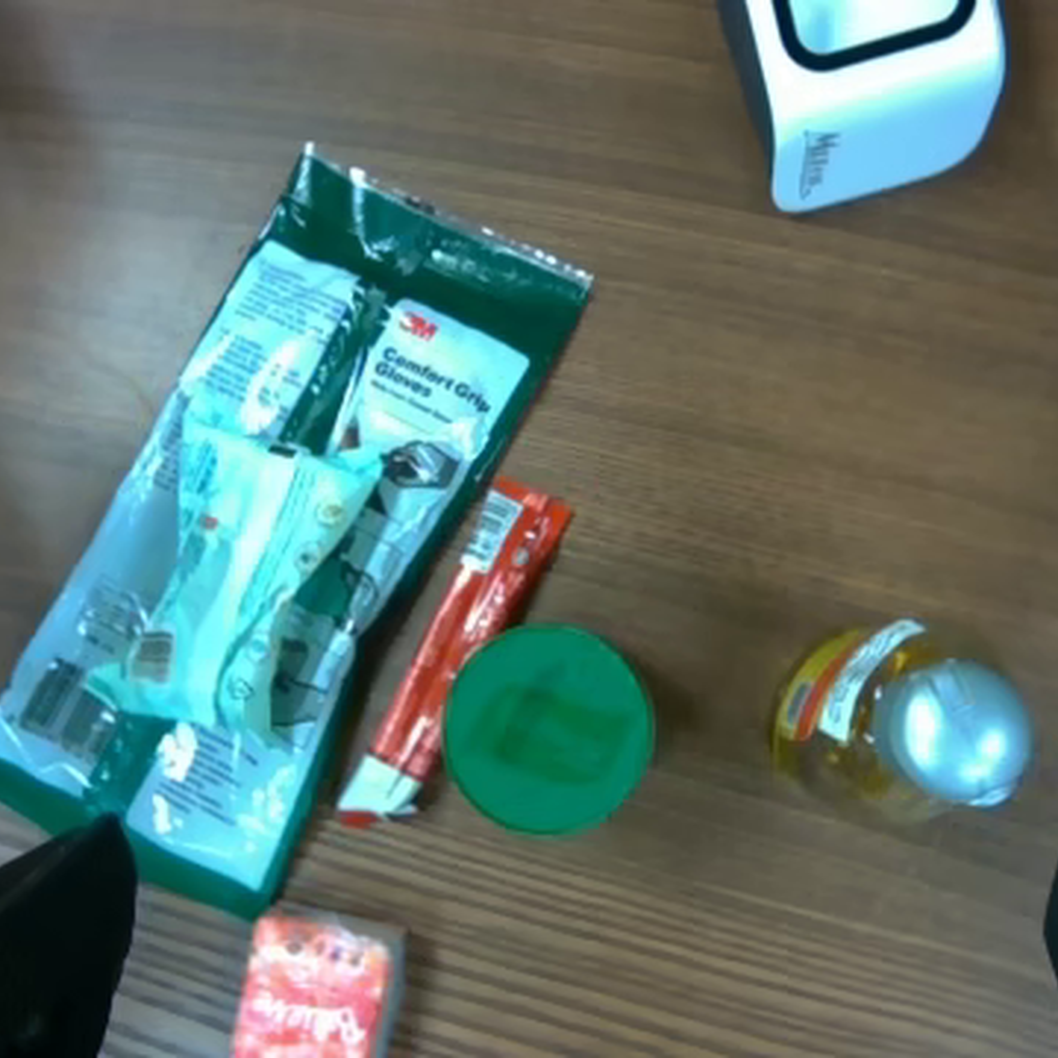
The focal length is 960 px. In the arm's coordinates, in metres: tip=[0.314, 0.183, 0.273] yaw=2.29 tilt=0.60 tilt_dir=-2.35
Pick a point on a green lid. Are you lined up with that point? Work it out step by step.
Green lid: at (551, 706)
Going straight down, the gripper lands at: (621, 754)
Offset right in the image ~ -0.022 m
Offset up in the image ~ 0.015 m
Image right, in the arm's axes = (cos(yaw), sin(yaw)) = (cos(2.29), sin(2.29)) = (-0.659, 0.752)
Image up, in the arm's axes = (-sin(yaw), cos(yaw)) = (-0.752, -0.659)
Move = offset right * image right + offset up * image up = -0.022 * (-0.659, 0.752) + 0.015 * (-0.752, -0.659) = (0.003, -0.026) m
New position = tip + move = (0.314, 0.183) + (0.003, -0.026) = (0.317, 0.157) m
Distance to move = sqrt(0.003**2 + (-0.026)**2) = 0.026 m
Lined up (within 0.02 m)? 0.026 >= 0.02, so no
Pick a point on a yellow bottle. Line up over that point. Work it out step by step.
Yellow bottle: at (903, 721)
Going straight down, the gripper lands at: (621, 754)
Offset right in the image ~ 0.064 m
Offset up in the image ~ 0.013 m
Image right, in the arm's axes = (cos(yaw), sin(yaw)) = (cos(2.29), sin(2.29)) = (-0.659, 0.752)
Image up, in the arm's axes = (-sin(yaw), cos(yaw)) = (-0.752, -0.659)
Move = offset right * image right + offset up * image up = 0.064 * (-0.659, 0.752) + 0.013 * (-0.752, -0.659) = (-0.052, 0.040) m
New position = tip + move = (0.314, 0.183) + (-0.052, 0.040) = (0.262, 0.223) m
Distance to move = sqrt((-0.052)**2 + 0.040**2) = 0.066 m
Lined up before the move (within 0.02 m)? 0.066 >= 0.02, so no
